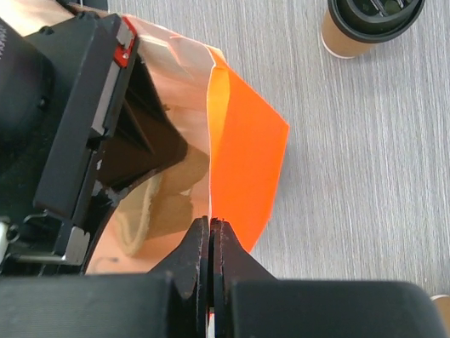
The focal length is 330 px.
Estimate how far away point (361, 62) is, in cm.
40.8
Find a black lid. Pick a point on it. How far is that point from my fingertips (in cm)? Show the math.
Where the fingertips would meet: pixel (213, 229), depth ~ 14.9 cm
Black lid: pixel (373, 14), depth ~ 30.7 cm
Ahead = object depth - fingertip depth = 30.7 - 14.9 = 15.8 cm
Right of the fingertips ~ 14.6 cm
Down from the fingertips ~ -18.1 cm
Distance = sqrt(ahead**2 + right**2 + down**2) = sqrt(15.8**2 + 14.6**2 + (-18.1)**2) = 28.1 cm
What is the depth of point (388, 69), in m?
0.407
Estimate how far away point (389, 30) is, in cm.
31.5
